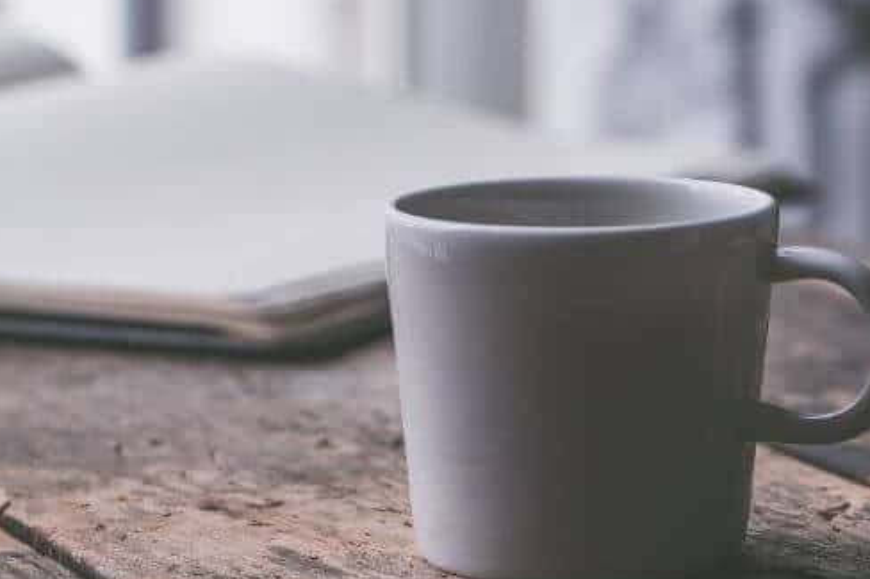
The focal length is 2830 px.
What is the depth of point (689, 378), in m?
0.63
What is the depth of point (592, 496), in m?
0.63
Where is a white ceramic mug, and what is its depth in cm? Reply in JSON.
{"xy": [598, 373], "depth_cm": 62.4}
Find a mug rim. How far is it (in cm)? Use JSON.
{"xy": [719, 218], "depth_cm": 62.6}
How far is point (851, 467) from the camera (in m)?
0.75
